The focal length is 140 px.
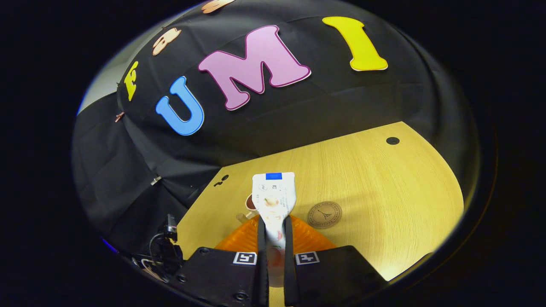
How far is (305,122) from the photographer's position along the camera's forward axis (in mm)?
530

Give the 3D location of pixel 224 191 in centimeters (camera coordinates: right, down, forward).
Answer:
(-23.6, 18.4, 61.9)

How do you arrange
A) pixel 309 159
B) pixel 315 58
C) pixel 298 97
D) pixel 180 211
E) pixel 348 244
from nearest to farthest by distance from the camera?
pixel 348 244
pixel 315 58
pixel 298 97
pixel 309 159
pixel 180 211

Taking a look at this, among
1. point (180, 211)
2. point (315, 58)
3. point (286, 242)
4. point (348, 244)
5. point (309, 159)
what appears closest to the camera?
point (286, 242)

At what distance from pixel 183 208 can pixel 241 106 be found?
1.10 metres

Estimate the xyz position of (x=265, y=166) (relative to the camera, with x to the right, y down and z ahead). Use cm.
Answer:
(-3.9, 4.6, 64.9)

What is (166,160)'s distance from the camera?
851 millimetres

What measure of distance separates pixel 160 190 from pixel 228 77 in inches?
42.82

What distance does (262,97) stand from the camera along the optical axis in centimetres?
47.2

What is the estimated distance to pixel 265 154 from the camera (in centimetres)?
71.3

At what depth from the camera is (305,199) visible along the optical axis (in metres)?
0.37

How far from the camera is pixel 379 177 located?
0.940 ft

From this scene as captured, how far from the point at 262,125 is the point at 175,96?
0.49 metres

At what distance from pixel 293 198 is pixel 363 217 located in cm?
22.9

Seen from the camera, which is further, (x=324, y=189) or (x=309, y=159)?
(x=309, y=159)

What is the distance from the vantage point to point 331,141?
0.56 meters

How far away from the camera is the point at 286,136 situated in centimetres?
60.1

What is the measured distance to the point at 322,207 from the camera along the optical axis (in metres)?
0.31

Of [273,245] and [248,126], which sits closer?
[273,245]

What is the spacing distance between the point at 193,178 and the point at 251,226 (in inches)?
39.49

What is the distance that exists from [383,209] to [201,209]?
0.72 m

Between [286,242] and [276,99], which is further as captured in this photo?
[276,99]

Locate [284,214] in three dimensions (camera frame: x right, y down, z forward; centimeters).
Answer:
(1.0, 6.0, 11.7)
